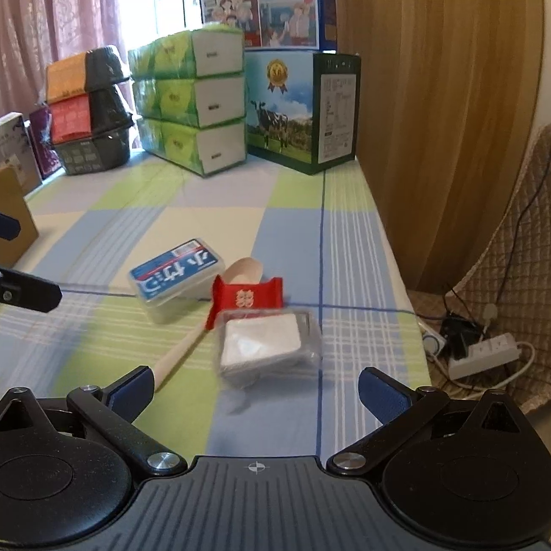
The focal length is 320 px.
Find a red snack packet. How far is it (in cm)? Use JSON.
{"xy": [227, 295], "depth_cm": 26.4}
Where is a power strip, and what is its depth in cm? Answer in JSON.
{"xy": [486, 354], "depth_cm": 48.2}
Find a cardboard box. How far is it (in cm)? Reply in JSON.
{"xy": [302, 96], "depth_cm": 39.8}
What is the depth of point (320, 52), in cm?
34.7
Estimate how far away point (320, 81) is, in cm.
37.6
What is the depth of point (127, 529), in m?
0.037
